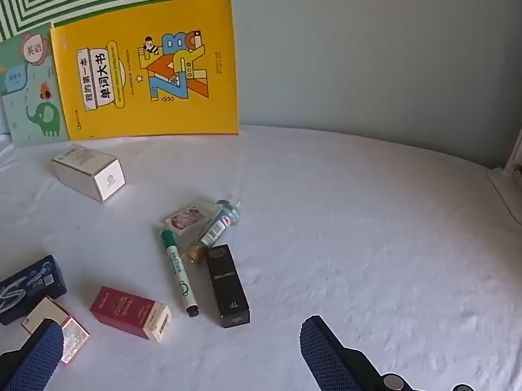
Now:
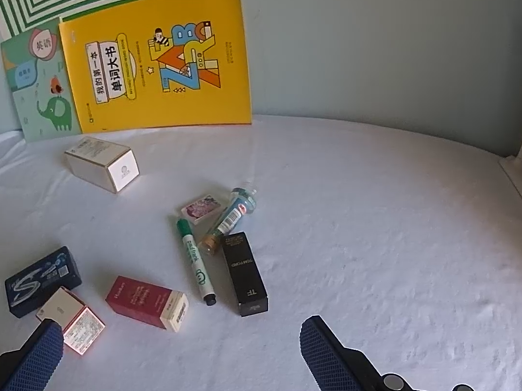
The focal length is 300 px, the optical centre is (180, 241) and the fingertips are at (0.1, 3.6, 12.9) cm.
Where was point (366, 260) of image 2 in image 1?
[349, 273]
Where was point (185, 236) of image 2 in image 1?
[169, 247]
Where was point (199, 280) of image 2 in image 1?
[182, 291]
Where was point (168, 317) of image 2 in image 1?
[151, 328]
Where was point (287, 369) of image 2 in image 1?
[268, 380]
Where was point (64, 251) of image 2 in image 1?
[49, 259]
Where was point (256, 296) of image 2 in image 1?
[238, 308]
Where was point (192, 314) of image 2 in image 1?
[175, 325]
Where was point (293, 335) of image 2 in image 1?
[274, 346]
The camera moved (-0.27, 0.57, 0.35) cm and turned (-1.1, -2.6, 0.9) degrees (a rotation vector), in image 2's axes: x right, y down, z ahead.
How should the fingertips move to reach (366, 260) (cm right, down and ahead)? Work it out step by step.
Match in image 1: (349, 273)
Lens distortion: too large to triangulate
Depth ≈ 26.1 cm
Right of the camera ≈ 18.9 cm
Down from the camera ≈ 1.9 cm
From the fingertips = (right, down, depth) - fingertips = (18.9, 1.9, 26.1) - (0.1, 3.6, 12.9) = (18.8, -1.7, 13.2) cm
Between the fingers? no
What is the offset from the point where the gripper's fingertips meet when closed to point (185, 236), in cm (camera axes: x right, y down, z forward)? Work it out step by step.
Match in image 1: (169, 247)
Lens distortion: small
With the camera's turn undone = (169, 247) rotated by (1.1, 2.6, -0.9) degrees = (183, 241)
Parallax in y = 241 - 236 = 5 px, too small to triangulate
Depth ≈ 31.6 cm
Right of the camera = (x - centre x) × depth / focal length = (185 - 180) × 31.6 / 300 = 0.5 cm
Down from the camera = (y - centre y) × depth / focal length = (236 - 241) × 31.6 / 300 = -0.5 cm
From the fingertips = (right, down, depth) - fingertips = (0.5, -0.5, 31.6) - (0.1, 3.6, 12.9) = (0.4, -4.1, 18.7) cm
Between the fingers? no
